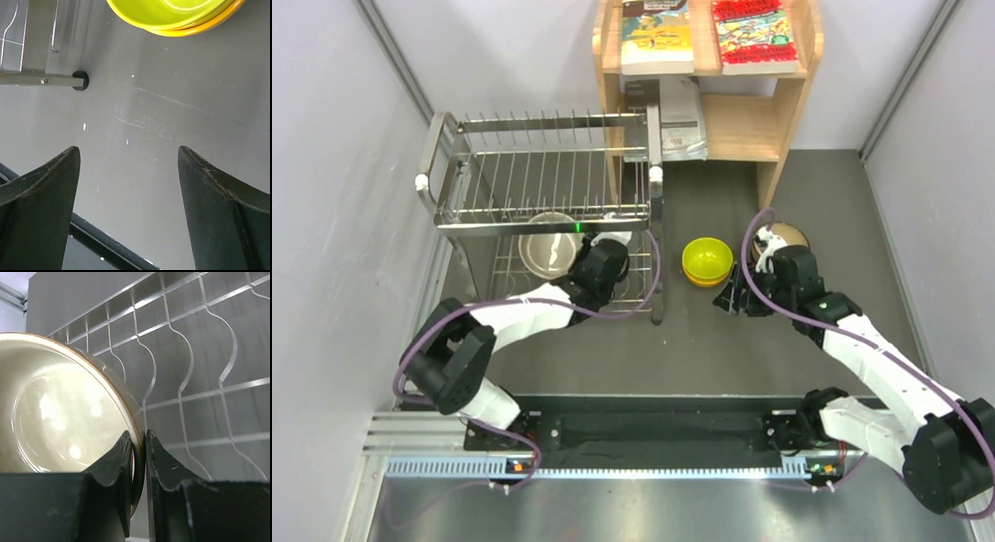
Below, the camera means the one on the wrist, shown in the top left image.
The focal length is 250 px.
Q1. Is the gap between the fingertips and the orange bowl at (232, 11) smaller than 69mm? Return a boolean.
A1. false

